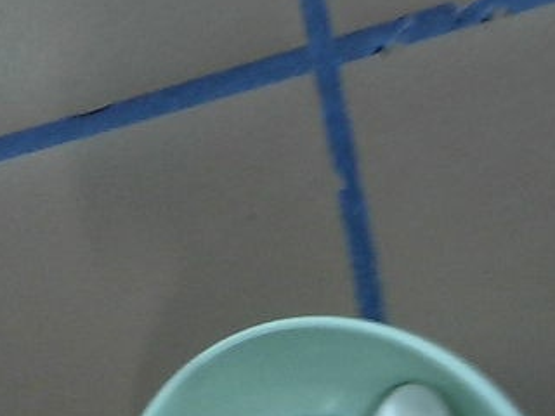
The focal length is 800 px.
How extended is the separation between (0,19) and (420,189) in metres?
0.19

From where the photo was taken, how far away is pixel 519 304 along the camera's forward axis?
250mm

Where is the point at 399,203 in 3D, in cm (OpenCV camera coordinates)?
(4.1, -0.1, 26.5)

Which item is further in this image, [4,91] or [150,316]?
[4,91]

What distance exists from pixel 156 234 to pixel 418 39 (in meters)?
0.12

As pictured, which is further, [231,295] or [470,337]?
[231,295]

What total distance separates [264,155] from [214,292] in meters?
0.05

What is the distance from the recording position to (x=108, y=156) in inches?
12.24

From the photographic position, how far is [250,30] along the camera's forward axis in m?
0.29

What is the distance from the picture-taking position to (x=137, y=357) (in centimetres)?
30.7

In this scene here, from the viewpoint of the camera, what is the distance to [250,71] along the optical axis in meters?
0.29

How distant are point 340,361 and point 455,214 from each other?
0.197 feet

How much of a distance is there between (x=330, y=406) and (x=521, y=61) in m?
0.13

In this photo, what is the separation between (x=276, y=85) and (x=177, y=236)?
2.61 inches

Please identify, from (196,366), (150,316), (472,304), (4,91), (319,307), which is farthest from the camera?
(4,91)

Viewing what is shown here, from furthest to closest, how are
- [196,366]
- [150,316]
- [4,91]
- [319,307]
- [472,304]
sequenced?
[4,91], [150,316], [319,307], [472,304], [196,366]

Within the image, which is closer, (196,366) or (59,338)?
(196,366)

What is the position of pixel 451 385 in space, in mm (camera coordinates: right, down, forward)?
(47, 48, 216)

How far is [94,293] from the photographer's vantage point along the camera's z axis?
0.31 m

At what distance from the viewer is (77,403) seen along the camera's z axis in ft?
1.04

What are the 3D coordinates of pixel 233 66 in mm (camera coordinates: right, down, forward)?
(-16, -51, 289)

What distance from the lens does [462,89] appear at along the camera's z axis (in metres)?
0.26

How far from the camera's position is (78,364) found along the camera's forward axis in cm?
31.7
